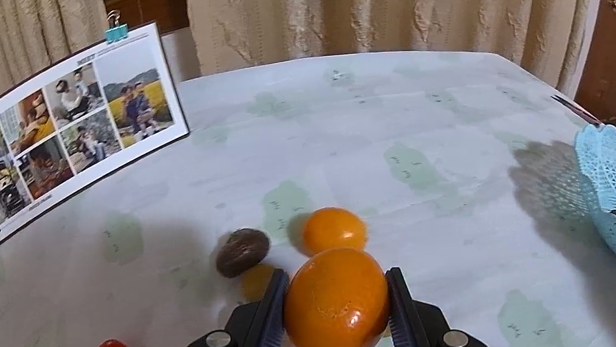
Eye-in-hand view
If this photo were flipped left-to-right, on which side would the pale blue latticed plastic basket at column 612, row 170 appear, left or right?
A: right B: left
B
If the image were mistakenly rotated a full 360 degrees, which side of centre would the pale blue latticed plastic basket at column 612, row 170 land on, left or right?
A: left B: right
B
